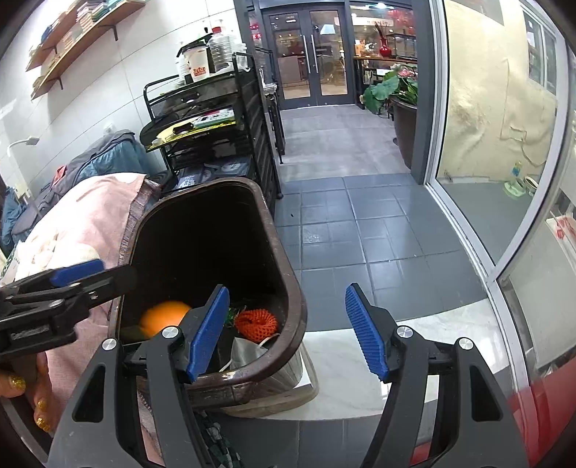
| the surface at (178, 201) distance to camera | 34 cm |
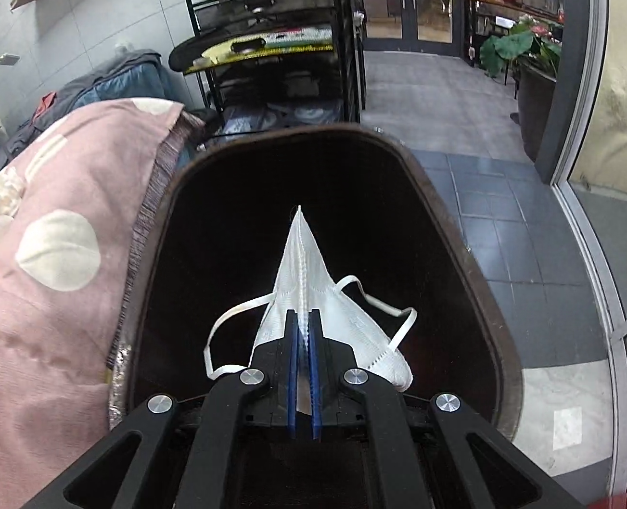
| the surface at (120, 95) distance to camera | 75 cm |
